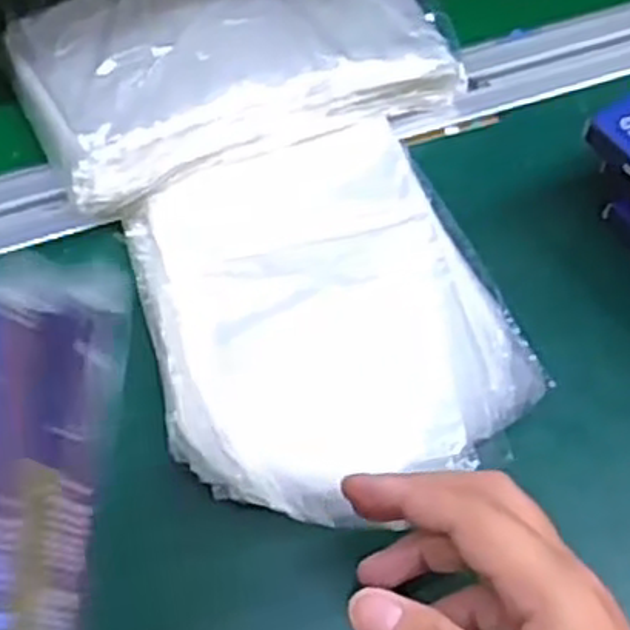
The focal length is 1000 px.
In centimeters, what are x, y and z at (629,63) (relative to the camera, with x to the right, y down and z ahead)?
(15.5, -12.3, 50.2)

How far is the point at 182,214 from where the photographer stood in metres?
0.437

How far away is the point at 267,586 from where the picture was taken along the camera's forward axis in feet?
1.316

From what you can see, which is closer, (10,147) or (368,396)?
(368,396)

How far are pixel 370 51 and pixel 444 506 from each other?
236mm

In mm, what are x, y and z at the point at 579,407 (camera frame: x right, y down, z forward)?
(109, 38, 406)

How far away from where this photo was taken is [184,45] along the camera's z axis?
17.87 inches

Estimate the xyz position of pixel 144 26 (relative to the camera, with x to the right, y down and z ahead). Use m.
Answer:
(-0.076, -0.127, 0.462)

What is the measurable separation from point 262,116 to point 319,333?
0.105m

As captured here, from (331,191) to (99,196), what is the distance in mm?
100

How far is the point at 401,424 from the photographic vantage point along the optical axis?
1.294 ft

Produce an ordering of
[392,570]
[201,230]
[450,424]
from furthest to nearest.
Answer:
[201,230], [450,424], [392,570]

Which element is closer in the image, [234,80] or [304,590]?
[304,590]

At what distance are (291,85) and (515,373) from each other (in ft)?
0.532

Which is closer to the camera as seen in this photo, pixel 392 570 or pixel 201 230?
pixel 392 570

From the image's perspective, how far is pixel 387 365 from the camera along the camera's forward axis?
16.11 inches

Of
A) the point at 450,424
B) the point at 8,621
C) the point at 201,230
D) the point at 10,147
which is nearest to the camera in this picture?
the point at 8,621

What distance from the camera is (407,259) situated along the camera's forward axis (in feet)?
1.427

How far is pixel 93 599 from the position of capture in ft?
1.382

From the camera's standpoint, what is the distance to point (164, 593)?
41.6 centimetres

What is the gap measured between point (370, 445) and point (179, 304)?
98mm

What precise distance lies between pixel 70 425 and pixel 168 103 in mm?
262

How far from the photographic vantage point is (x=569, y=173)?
0.472 m
